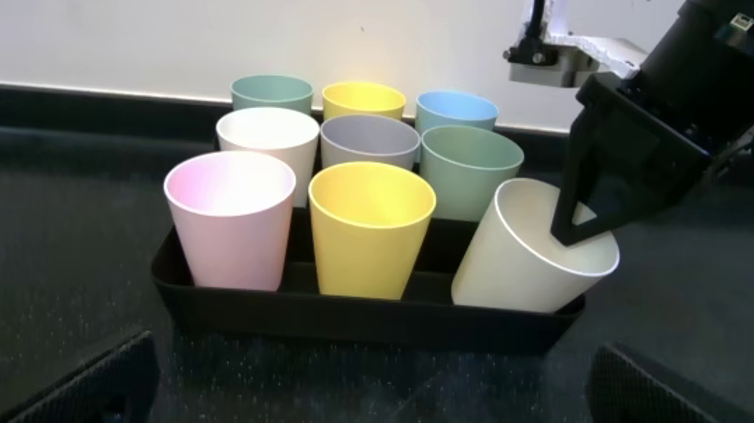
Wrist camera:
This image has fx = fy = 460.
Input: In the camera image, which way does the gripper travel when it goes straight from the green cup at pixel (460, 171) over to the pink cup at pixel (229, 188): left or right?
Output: left
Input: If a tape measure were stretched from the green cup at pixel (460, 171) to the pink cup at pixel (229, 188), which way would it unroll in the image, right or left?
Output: left
